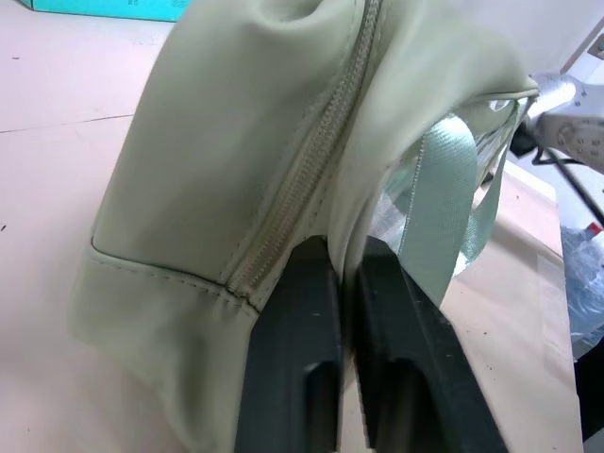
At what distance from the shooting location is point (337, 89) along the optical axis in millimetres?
87

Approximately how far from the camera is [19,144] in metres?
0.223

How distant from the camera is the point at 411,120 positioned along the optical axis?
7.9 cm

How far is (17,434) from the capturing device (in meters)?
0.120

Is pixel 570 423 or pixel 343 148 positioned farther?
pixel 570 423

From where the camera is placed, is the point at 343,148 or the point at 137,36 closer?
the point at 343,148

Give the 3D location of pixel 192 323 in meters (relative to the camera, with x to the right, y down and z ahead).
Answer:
(-0.032, 0.028, 0.111)

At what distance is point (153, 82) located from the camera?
0.097m

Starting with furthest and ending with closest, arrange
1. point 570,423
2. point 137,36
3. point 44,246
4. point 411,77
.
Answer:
point 137,36 → point 570,423 → point 44,246 → point 411,77

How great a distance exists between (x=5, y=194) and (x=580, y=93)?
1.413 ft

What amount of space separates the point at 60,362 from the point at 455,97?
6.17 inches

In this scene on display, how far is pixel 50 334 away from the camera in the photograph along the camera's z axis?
0.465 feet

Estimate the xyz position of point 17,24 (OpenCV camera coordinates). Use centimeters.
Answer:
(-26.3, -18.9, 34.1)

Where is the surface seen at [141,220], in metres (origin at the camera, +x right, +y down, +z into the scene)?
(-0.045, -0.002, 0.104)

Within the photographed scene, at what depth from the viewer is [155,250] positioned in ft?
0.347

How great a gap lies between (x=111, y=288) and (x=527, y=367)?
27.2 cm

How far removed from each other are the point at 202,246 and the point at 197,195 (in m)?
0.015

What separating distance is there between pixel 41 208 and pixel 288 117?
0.168m

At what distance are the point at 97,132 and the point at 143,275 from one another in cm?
20.1

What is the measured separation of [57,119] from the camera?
0.256 metres

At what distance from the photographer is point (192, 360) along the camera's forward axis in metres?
0.116

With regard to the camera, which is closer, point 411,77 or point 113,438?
point 411,77

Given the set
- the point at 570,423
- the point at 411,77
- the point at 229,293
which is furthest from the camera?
the point at 570,423
